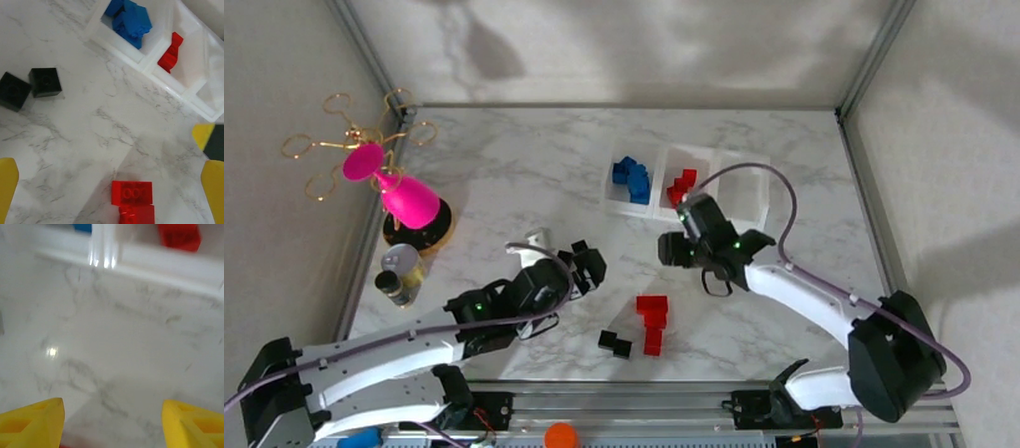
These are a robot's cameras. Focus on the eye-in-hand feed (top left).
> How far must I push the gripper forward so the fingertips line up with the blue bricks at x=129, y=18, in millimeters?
279 mm.
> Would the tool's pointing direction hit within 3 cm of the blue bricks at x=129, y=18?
No.
